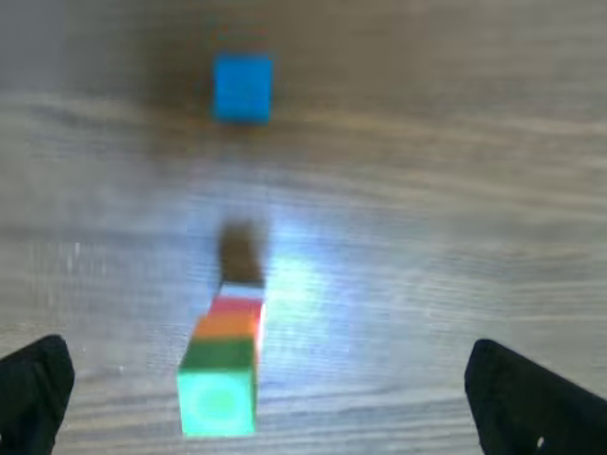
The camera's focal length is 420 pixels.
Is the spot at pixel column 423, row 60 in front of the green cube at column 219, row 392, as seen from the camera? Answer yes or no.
no

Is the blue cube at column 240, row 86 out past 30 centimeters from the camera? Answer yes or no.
no

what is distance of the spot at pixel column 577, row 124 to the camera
Looks like 24.0 centimeters.

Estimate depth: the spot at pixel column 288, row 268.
Estimated at 24.1 centimeters.

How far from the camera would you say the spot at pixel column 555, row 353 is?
The camera is 26.5 centimeters from the spot at pixel column 555, row 353.

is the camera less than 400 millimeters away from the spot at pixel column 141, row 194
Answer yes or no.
yes

